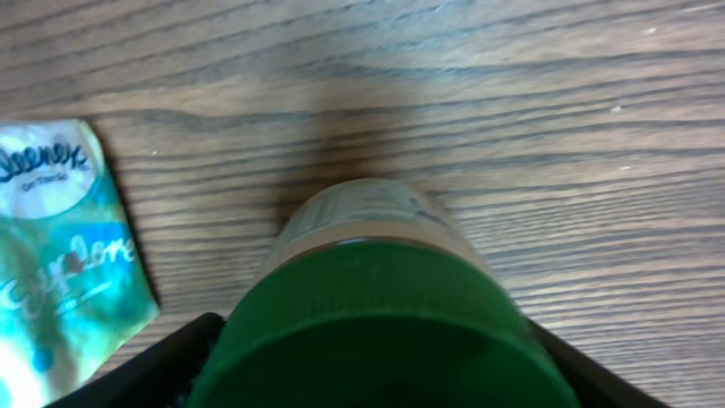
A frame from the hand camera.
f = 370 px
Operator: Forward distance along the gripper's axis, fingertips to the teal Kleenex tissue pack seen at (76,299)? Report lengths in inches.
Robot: 0.5 in.
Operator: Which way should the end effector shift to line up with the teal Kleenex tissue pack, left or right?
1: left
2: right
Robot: 1
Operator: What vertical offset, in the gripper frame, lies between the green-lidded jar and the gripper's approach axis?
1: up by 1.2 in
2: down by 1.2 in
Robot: 1
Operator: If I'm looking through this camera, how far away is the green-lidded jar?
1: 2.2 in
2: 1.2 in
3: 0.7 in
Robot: 1
